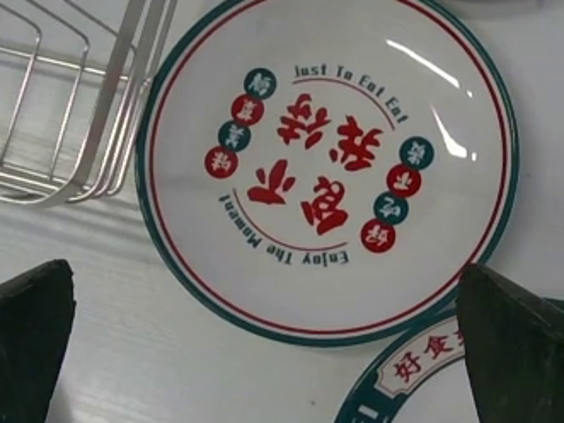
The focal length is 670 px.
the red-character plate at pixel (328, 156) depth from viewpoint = 37 cm.
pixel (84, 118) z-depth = 39 cm.
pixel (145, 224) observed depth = 36 cm.
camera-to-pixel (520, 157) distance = 36 cm.
